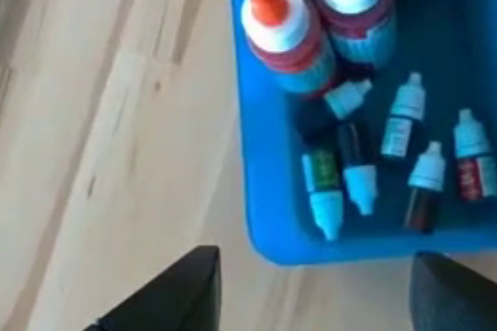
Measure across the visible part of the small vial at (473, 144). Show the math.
Real span ≈ 4.7 cm
Opposite edges: (469, 108), (480, 199)
Span in pixels = √((480 − 469)² + (199 − 108)²) = 92 px
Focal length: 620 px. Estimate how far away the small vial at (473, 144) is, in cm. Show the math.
Distance = focal length × real span / span in pixels = 620 × 4.7 / 92 = 31.7 cm
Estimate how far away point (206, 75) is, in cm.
36.6
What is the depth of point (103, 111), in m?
0.38
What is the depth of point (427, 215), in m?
0.31
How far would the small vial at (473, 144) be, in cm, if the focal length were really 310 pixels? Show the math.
Distance = focal length × real span / span in pixels = 310 × 4.7 / 92 = 15.8 cm
